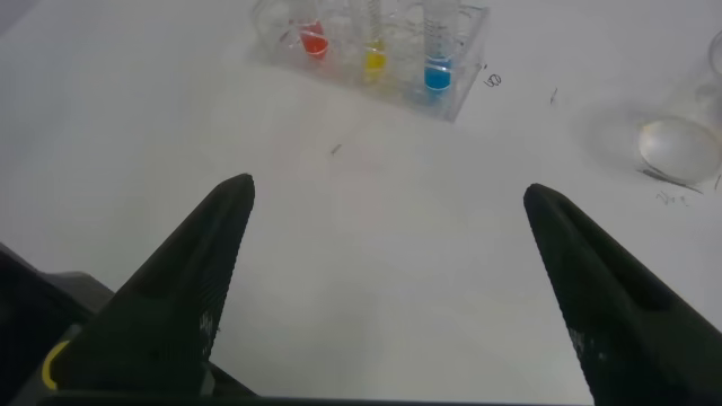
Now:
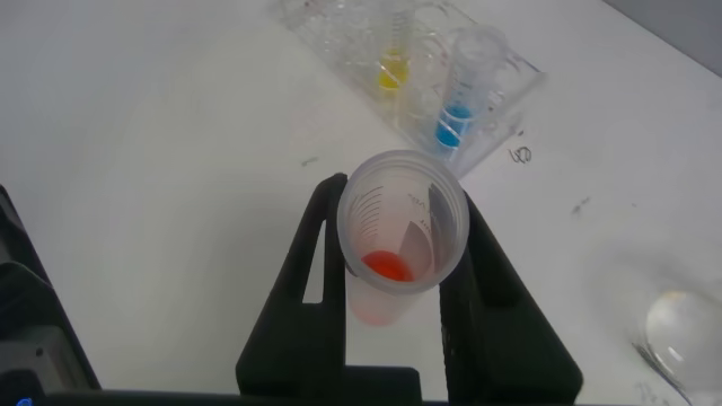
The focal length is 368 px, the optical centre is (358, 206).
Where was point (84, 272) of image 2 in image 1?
hidden
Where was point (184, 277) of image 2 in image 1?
[278, 271]
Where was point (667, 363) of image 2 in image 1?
[671, 172]
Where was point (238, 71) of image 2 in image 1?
[247, 107]
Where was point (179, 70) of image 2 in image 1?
[198, 125]
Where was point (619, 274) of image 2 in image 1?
[605, 128]
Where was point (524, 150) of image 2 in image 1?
[493, 77]
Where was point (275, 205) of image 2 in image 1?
[326, 188]
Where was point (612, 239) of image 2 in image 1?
[587, 108]
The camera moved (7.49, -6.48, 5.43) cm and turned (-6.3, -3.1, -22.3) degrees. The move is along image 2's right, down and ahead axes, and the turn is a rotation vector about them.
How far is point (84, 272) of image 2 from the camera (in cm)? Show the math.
In image 1: hidden, so can't triangulate
Depth by eye: about 30.4 cm
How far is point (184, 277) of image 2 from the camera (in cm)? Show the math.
In image 1: (278, 271)
Lens distortion: small
With the camera's turn undone = (278, 271) rotated by (6.3, 3.1, 22.3) degrees = (288, 200)
Disparity in x = 288 - 184 = 104 px
Pixels from centre = 288 - 358 = -70 px
Depth = (focal length * move right - pixels from centre * move ahead) / disparity = (368 * 7.49 - (-70) * 5.43) / 104 = (2756.32 - (-380.1)) / 104 = 3136.42 / 104 = 30.2 cm
